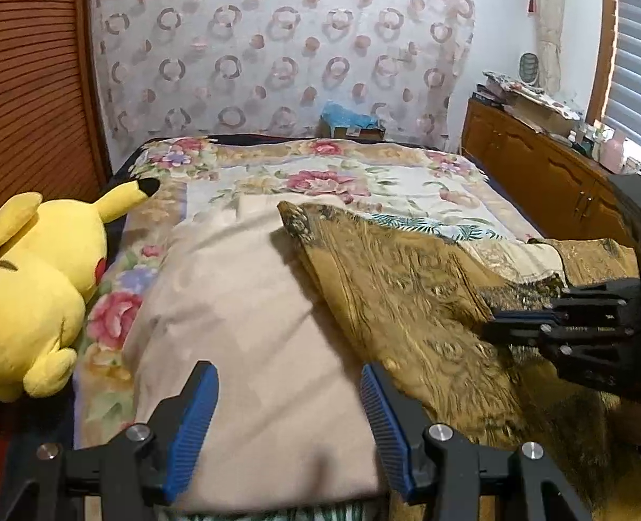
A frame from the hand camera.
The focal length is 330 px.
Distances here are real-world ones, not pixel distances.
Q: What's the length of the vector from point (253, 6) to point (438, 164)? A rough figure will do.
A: 131 cm
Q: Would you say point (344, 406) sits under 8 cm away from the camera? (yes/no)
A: no
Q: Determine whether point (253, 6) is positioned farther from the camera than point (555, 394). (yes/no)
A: yes
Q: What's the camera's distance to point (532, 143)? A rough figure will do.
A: 145 cm
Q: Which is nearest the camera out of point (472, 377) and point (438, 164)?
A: point (472, 377)
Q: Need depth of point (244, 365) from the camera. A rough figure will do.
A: 16 cm
